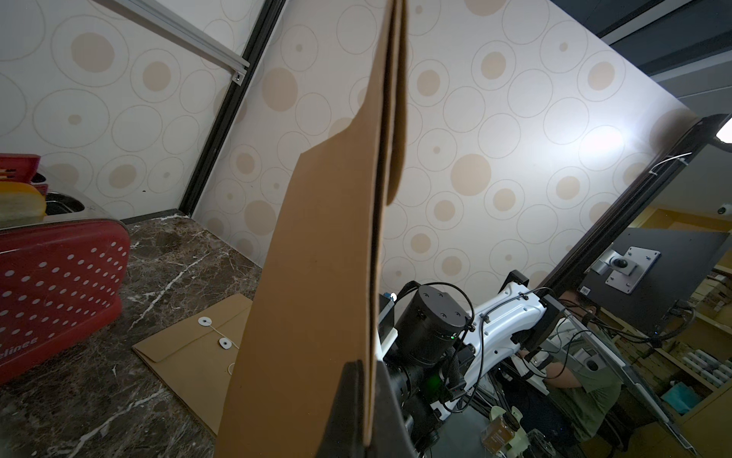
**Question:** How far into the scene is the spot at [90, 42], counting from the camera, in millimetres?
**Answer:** 402mm

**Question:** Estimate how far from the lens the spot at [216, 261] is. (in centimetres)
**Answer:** 67.7cm

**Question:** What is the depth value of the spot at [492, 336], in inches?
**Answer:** 15.4in

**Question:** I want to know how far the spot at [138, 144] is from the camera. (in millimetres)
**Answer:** 568mm

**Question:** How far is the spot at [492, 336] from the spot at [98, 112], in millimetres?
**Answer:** 771mm

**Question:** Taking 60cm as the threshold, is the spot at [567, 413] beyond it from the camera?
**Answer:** yes

